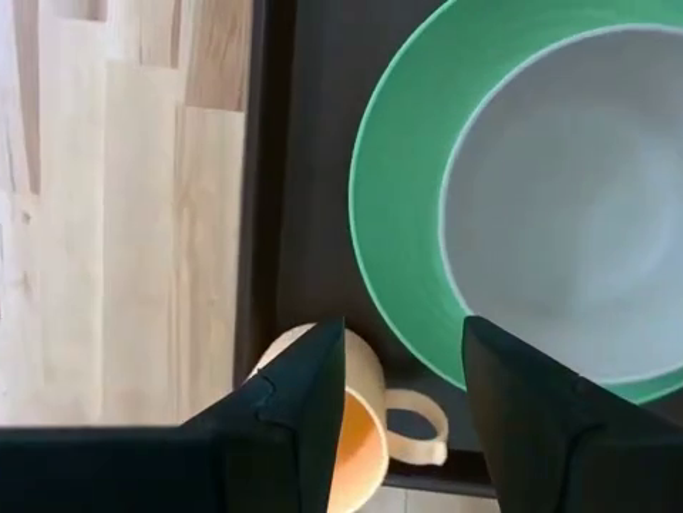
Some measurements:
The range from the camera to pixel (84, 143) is 31 centimeters.
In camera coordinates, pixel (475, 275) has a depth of 24 centimeters.
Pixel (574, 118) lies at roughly 25 centimeters from the camera.
